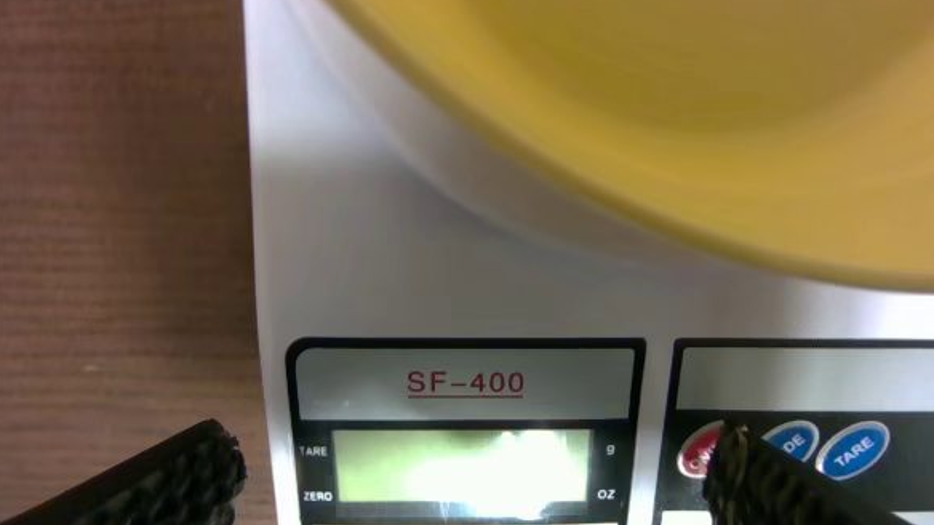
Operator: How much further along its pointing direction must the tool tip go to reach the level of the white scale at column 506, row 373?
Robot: approx. 1.1 cm
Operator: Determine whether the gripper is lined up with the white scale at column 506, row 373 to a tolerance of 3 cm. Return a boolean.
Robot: true
